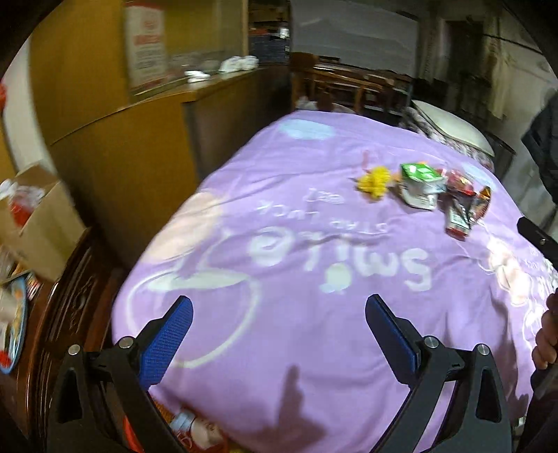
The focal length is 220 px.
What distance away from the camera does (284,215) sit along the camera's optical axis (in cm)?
29.8

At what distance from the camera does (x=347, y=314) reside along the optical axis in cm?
20.6

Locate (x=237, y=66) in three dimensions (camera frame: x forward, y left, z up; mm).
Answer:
(655, 174, 699)

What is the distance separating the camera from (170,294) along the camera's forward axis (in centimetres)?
21.3

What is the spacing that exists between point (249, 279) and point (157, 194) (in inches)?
13.77

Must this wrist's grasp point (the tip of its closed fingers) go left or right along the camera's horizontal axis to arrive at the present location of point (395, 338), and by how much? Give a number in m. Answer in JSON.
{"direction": "right", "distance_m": 0.049}

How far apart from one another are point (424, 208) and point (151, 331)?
401 millimetres

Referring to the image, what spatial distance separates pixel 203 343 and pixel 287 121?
0.61 metres

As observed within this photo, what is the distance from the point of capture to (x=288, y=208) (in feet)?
1.01

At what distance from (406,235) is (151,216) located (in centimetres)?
55.7

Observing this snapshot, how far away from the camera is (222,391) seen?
15.6 cm

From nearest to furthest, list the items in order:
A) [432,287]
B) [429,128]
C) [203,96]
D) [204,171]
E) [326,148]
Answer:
[432,287], [203,96], [204,171], [326,148], [429,128]

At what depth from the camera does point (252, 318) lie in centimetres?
20.3

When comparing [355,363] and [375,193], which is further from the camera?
[375,193]

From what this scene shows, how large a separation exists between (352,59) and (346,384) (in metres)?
3.47

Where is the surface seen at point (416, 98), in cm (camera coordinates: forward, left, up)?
(227.8, -209.7, 214.9)

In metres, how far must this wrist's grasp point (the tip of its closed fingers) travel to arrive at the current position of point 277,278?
0.10

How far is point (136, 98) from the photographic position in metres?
0.28

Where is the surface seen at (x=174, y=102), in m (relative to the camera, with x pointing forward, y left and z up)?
(0.281, 0.182, 0.232)

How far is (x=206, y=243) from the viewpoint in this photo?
263 millimetres

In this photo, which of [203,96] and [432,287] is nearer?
[432,287]

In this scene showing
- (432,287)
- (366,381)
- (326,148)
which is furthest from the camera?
(326,148)

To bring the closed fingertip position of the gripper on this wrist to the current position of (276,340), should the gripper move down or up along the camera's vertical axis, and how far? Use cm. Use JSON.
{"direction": "down", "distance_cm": 6.4}

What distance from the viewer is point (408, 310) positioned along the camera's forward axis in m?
0.20

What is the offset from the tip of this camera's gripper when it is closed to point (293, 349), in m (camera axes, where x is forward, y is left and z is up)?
(0.053, -0.013, -0.071)

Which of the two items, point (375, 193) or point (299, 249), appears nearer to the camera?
point (299, 249)

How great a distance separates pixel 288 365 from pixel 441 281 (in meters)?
0.22
